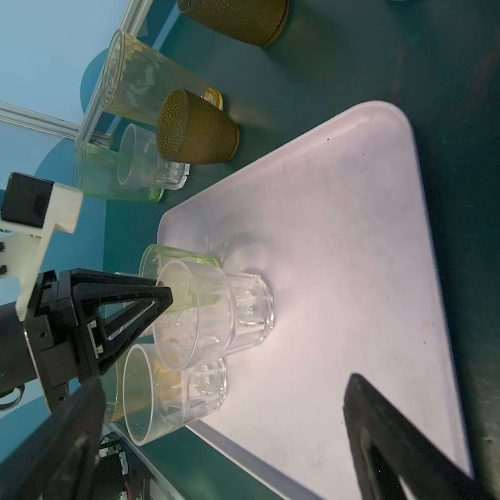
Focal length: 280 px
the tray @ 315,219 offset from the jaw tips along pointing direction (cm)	16
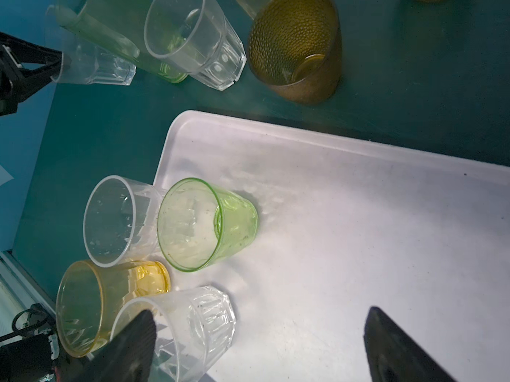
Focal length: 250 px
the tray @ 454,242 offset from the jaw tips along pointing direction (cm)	9
